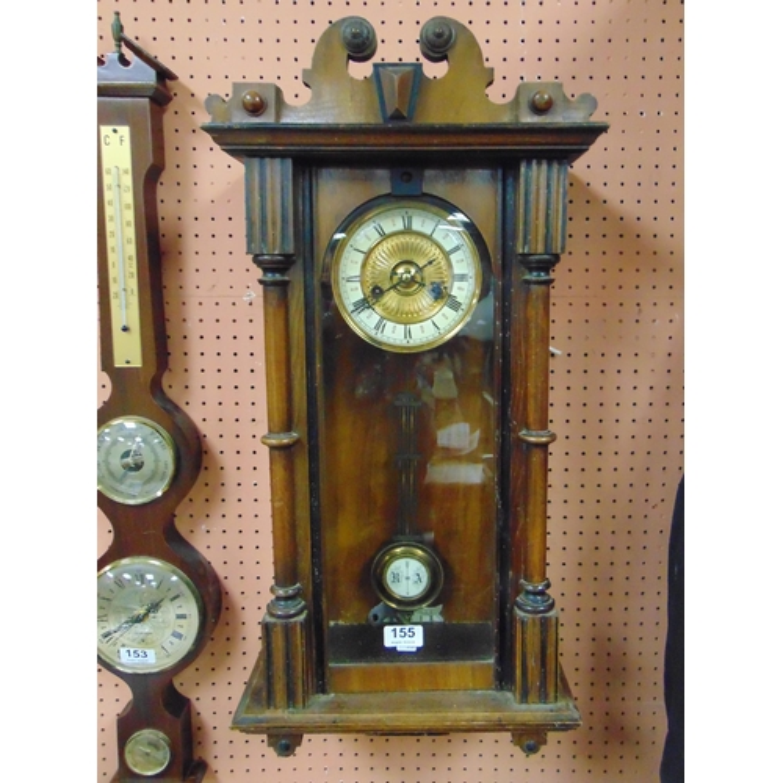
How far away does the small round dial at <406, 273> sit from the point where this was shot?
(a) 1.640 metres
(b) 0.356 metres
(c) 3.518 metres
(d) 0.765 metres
d
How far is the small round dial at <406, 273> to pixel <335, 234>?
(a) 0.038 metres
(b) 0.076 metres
b
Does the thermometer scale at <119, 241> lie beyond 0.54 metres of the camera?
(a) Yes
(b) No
a
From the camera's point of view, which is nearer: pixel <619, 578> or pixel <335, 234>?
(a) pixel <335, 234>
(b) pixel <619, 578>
a
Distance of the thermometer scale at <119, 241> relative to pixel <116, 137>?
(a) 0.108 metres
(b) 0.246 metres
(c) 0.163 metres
a
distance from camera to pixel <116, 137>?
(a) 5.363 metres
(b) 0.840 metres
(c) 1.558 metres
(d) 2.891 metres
b
